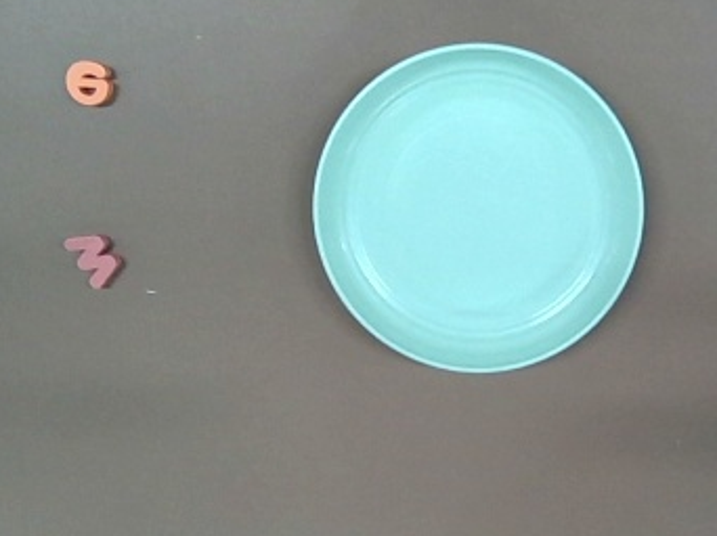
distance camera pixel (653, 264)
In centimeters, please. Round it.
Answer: 50 centimetres.
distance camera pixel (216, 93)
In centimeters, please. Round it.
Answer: 52 centimetres.
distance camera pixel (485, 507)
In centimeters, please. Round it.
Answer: 55 centimetres.
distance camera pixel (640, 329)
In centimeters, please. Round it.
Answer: 51 centimetres.
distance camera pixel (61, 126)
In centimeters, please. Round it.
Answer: 54 centimetres.
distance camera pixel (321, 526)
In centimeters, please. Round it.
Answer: 57 centimetres.
